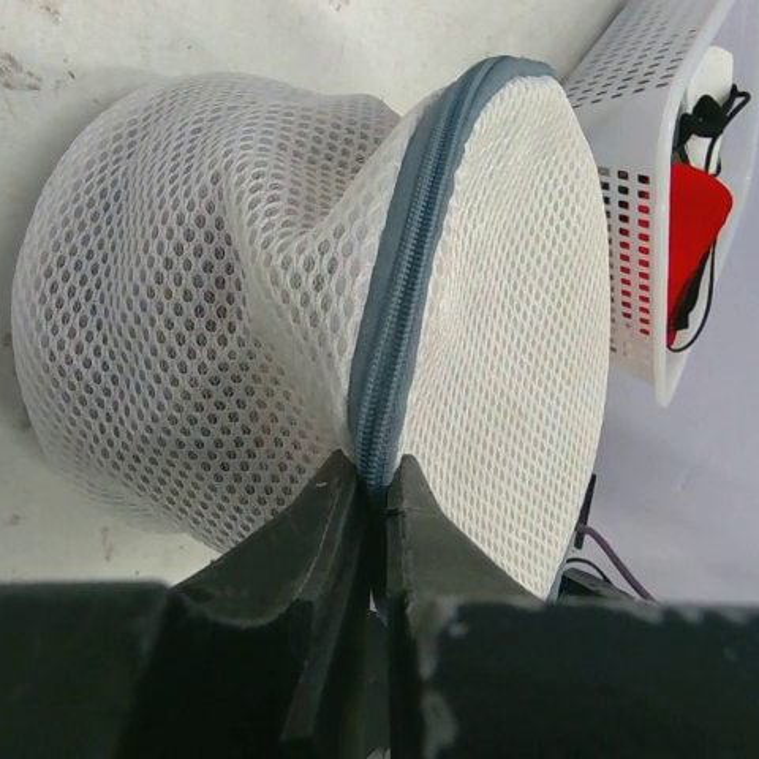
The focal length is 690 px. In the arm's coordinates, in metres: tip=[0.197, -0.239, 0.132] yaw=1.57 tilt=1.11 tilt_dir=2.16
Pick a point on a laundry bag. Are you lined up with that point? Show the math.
Laundry bag: pixel (313, 275)
Where the gripper would land if lowered vertically: (43, 368)
Error right in the picture ≈ -0.009 m (measured parallel to the ground, though from here the point appears right of the landing spot)
Error up in the picture ≈ 0.042 m
Picture right, in the arm's axes = (cos(yaw), sin(yaw)) = (cos(1.57), sin(1.57)) = (0.001, 1.000)
Picture up, in the arm's axes = (-sin(yaw), cos(yaw)) = (-1.000, 0.001)
Move = error right × picture right + error up × picture up = -0.009 × (0.001, 1.000) + 0.042 × (-1.000, 0.001) = (-0.042, -0.009) m
Target = tip + move = (0.197, -0.239) + (-0.042, -0.009) = (0.155, -0.248) m
Length of the move = √((-0.042)² + (-0.009)²) = 0.043 m
Lined up (within 0.02 m)? 0.043 ≥ 0.02, so no
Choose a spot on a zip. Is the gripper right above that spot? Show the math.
Zip: pixel (397, 293)
Where the gripper would land if lowered vertically: (43, 368)
Error right in the picture ≈ -0.005 m (measured parallel to the ground, though from here the point appears right of the landing spot)
Error up in the picture ≈ 0.040 m
Picture right, in the arm's axes = (cos(yaw), sin(yaw)) = (cos(1.57), sin(1.57)) = (0.001, 1.000)
Picture up, in the arm's axes = (-sin(yaw), cos(yaw)) = (-1.000, 0.001)
Move = error right × picture right + error up × picture up = -0.005 × (0.001, 1.000) + 0.040 × (-1.000, 0.001) = (-0.040, -0.005) m
Target = tip + move = (0.197, -0.239) + (-0.040, -0.005) = (0.157, -0.244) m
Length of the move = √((-0.040)² + (-0.005)²) = 0.040 m
Lined up (within 0.02 m)? 0.040 ≥ 0.02, so no
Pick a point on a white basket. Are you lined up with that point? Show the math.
White basket: pixel (625, 86)
Where the gripper would land if lowered vertically: (43, 368)
Error right in the picture ≈ 0.356 m
Error up in the picture ≈ 0.094 m
Picture right, in the arm's axes = (cos(yaw), sin(yaw)) = (cos(1.57), sin(1.57)) = (0.001, 1.000)
Picture up, in the arm's axes = (-sin(yaw), cos(yaw)) = (-1.000, 0.001)
Move = error right × picture right + error up × picture up = 0.356 × (0.001, 1.000) + 0.094 × (-1.000, 0.001) = (-0.094, 0.356) m
Target = tip + move = (0.197, -0.239) + (-0.094, 0.356) = (0.103, 0.117) m
Length of the move = √((-0.094)² + 0.356²) = 0.368 m
Lined up (within 0.02 m)? 0.368 ≥ 0.02, so no
